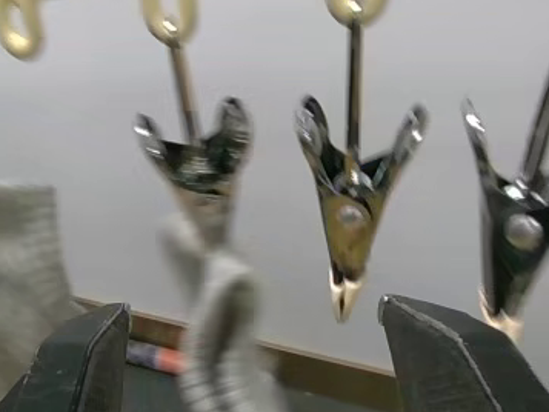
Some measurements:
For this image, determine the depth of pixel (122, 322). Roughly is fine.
9 centimeters
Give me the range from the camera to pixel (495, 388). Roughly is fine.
7 centimeters
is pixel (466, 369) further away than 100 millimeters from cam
No
